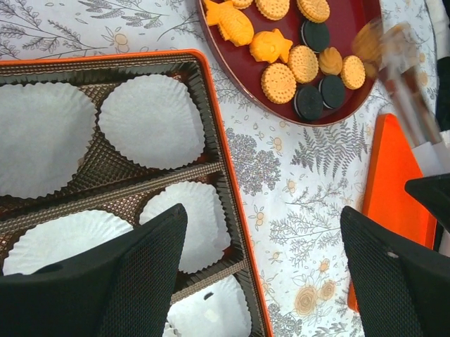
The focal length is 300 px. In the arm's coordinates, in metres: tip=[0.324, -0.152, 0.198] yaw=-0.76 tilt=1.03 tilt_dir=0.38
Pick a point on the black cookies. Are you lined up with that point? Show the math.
Black cookies: at (309, 102)
Spot straight below the gripper: (163, 193)
Offset right in the image ≈ 0.185 m
Offset up in the image ≈ 0.113 m
Image right, in the arm's axes = (cos(yaw), sin(yaw)) = (cos(-0.76), sin(-0.76)) = (0.725, -0.689)
Image up, in the arm's axes = (-sin(yaw), cos(yaw)) = (0.689, 0.725)
Move = offset right · image right + offset up · image up = 0.185 · (0.725, -0.689) + 0.113 · (0.689, 0.725) = (0.212, -0.046) m
Target = tip + move = (0.324, -0.152) + (0.212, -0.046) = (0.536, -0.198) m
Distance to move = √(0.212² + (-0.046)²) = 0.217 m
Lined up (within 0.02 m)? 0.217 ≥ 0.02, so no
